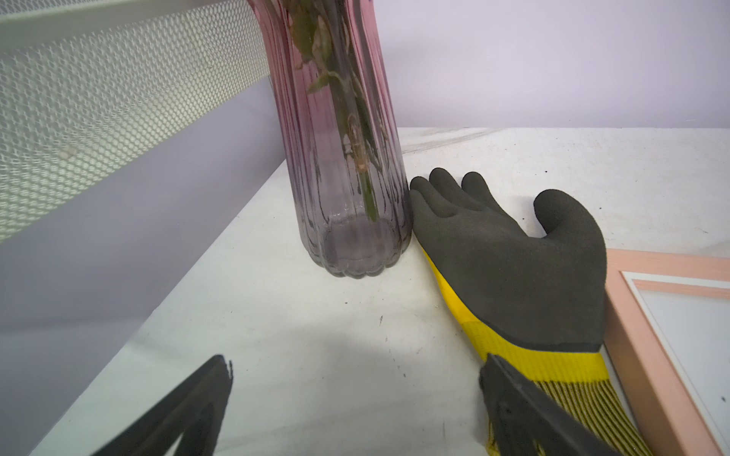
Operator: Please report the distance between the lens and the black-and-yellow work glove at (514,268). [millimetres]
Robot: about 183 millimetres
Operator: Distance of the surface at (519,390) from the lens? [millimetres]
Robot: about 75 millimetres
Operator: What's the as-the-crow-flies distance from the surface at (459,14) to the black-and-yellow work glove at (514,268)? [millimetres]
Robot: about 329 millimetres
Operator: Please compute the straight-line distance between the surface at (321,160) and the surface at (302,250). [millimetres]
Robot: about 107 millimetres
Operator: From the camera's point of view, how much farther is the surface at (302,250) than the surface at (503,427)? [millimetres]
Robot: about 182 millimetres
Operator: How far is the surface at (459,14) from where the picture was taken? [millimetres]
Robot: about 338 millimetres
Operator: Does the surface at (297,426) lie beyond 300 millimetres of the camera? (Y/N)
Robot: N
